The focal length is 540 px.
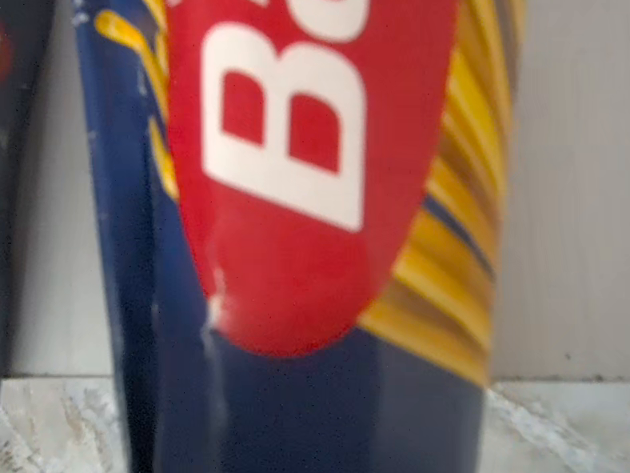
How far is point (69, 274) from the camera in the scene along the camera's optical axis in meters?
0.118

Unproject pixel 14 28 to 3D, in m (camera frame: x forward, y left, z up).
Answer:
(0.102, 0.062, 0.040)

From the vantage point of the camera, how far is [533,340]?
0.107m

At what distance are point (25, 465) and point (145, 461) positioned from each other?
14.7 centimetres

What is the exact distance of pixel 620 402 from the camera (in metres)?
0.169

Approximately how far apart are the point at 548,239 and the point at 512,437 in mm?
86

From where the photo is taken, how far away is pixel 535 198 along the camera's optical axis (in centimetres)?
10.6

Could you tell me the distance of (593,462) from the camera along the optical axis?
170mm

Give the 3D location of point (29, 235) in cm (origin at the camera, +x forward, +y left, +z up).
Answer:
(11.9, 6.5, 0.1)

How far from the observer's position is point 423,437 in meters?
0.059

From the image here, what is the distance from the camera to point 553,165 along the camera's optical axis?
0.105 meters

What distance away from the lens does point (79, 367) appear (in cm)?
11.8

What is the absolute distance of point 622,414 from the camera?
0.169 metres

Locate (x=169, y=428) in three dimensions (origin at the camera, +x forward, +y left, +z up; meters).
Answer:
(0.060, 0.016, -0.019)
